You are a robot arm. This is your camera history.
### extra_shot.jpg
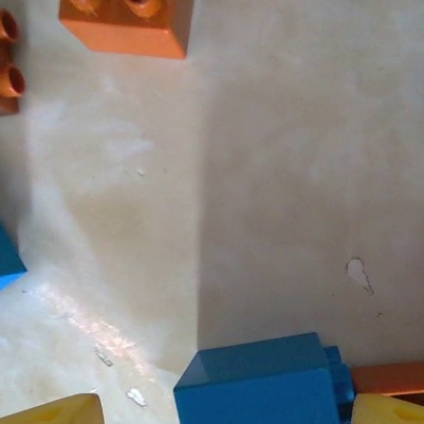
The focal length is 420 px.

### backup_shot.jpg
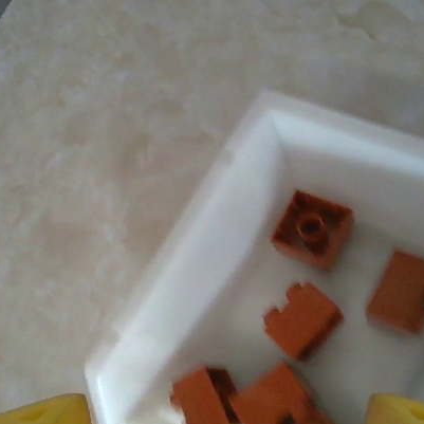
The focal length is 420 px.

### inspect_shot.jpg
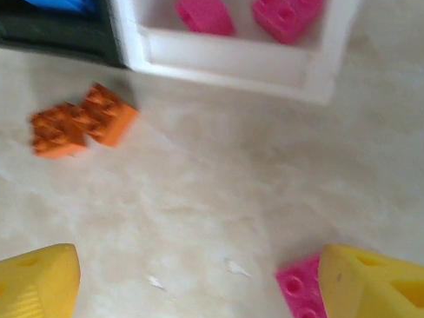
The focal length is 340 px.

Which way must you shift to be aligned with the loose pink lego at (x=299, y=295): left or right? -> Right.
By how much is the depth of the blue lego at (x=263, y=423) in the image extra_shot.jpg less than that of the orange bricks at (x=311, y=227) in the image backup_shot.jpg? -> 12 cm.
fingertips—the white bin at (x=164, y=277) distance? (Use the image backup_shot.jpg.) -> 9 cm.
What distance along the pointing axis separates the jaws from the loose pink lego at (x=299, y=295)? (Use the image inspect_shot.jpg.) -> 5 cm.
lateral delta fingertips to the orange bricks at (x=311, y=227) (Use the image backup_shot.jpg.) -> Right: 4 cm.
